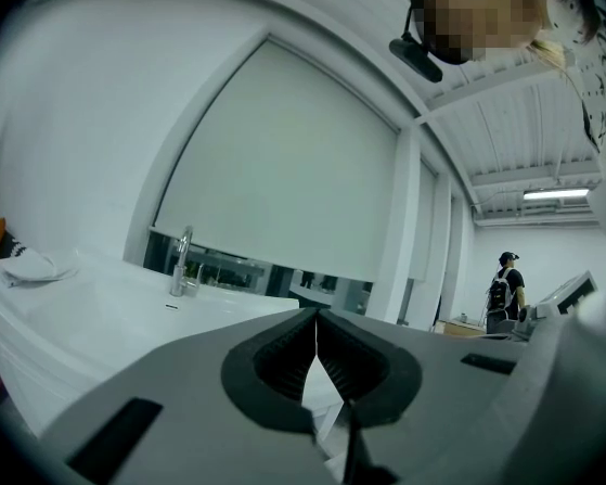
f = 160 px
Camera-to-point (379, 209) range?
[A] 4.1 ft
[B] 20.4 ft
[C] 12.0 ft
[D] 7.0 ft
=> A
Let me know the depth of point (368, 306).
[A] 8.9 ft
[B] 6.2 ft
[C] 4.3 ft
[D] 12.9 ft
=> C
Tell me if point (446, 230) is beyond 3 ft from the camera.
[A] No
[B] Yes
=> B
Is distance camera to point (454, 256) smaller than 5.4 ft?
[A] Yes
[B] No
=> B
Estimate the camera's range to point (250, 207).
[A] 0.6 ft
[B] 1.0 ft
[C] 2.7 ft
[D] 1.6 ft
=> C
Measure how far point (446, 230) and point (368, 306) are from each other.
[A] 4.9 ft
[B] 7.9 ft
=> A
